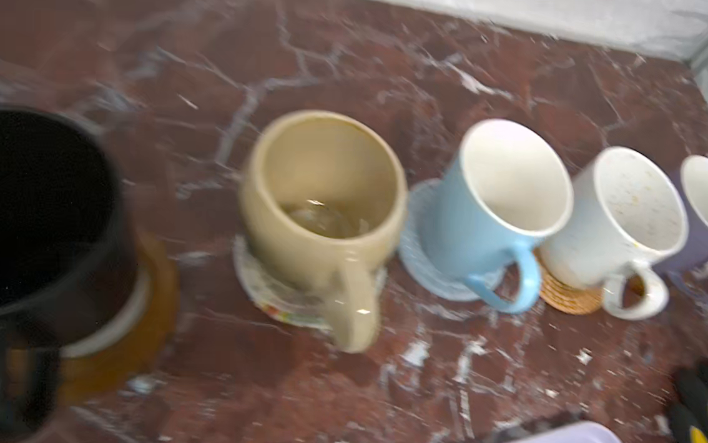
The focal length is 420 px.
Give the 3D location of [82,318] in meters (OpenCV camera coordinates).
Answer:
(-0.121, 0.043, 0.219)

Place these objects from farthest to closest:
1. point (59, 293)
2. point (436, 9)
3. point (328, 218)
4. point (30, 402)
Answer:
point (436, 9), point (328, 218), point (30, 402), point (59, 293)

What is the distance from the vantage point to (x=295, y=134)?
10.60 inches

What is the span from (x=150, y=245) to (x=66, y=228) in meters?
0.042

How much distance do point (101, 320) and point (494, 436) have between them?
10.02 inches

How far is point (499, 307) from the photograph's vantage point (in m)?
0.272

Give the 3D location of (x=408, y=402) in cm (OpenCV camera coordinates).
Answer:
(4.0, 12.1, 29.2)

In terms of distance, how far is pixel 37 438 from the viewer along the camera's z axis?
25.3 cm

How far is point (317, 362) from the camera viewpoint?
0.295m

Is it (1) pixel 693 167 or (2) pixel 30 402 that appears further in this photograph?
(1) pixel 693 167

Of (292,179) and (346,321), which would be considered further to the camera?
(292,179)

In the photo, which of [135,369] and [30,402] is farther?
[135,369]

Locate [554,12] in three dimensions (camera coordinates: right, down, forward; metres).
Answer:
(0.288, -0.278, 0.572)

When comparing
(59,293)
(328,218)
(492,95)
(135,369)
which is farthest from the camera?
(492,95)

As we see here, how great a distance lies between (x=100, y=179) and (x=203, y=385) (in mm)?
126

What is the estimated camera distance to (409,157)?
39.5 cm

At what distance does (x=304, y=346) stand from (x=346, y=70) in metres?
0.253

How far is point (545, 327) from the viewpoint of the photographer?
342mm

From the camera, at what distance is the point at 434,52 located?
470 millimetres

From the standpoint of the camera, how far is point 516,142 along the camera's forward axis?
29.0cm

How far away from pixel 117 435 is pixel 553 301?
12.83 inches

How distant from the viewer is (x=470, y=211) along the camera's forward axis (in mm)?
258

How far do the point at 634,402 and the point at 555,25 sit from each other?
1.630ft
